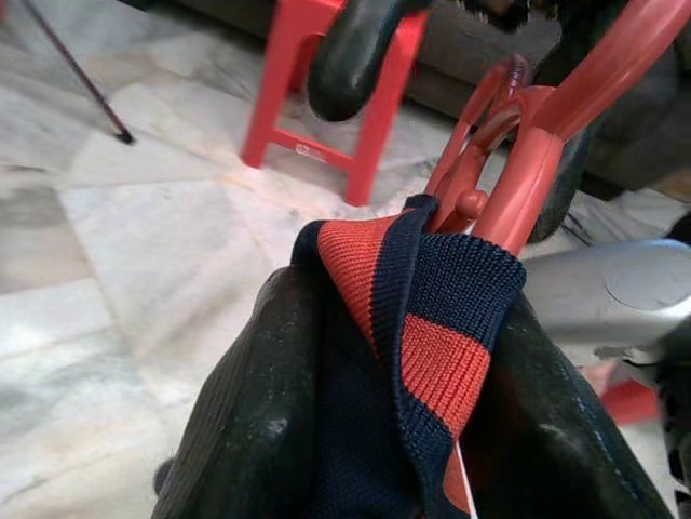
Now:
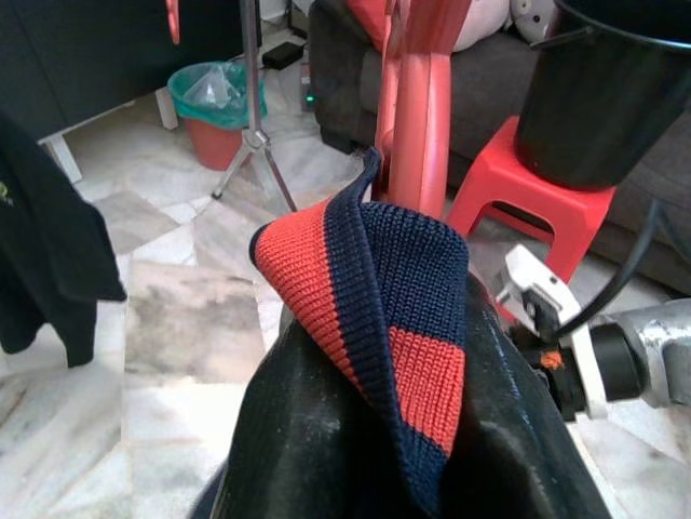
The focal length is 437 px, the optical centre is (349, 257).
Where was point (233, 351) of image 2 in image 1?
[39, 252]
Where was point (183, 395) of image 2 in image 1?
out of view
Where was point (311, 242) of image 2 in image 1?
moved
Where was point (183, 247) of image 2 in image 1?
out of view
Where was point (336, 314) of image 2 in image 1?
moved
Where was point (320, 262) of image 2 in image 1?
moved
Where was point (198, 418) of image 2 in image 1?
[7, 333]
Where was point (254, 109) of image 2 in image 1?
out of view
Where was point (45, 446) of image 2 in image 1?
out of view
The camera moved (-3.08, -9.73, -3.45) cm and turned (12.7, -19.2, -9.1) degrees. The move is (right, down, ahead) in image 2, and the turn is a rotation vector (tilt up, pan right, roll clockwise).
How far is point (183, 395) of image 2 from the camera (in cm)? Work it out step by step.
Same point in image 1: out of view, so can't triangulate
Depth by eye ≈ 91.1 cm
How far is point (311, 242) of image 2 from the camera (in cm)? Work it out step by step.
Same point in image 1: it moved, so can't triangulate
Depth by eye ≈ 6.3 cm
